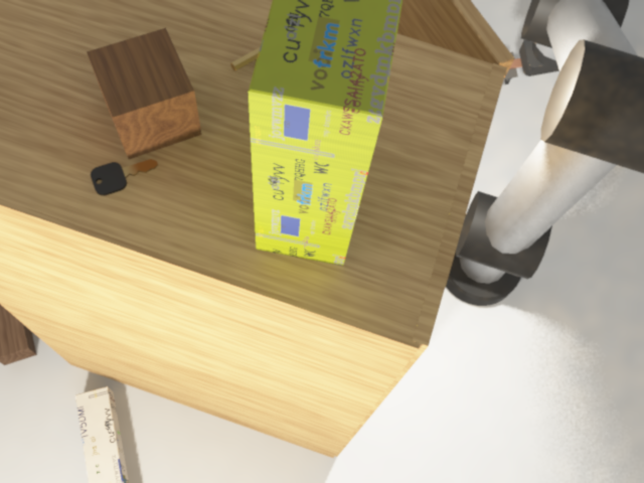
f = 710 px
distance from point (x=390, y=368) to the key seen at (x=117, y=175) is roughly 22.2cm
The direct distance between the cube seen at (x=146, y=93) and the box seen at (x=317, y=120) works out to 16.7cm.
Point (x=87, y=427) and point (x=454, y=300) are 56.9cm apart.
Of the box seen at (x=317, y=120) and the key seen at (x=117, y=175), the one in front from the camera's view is the box.
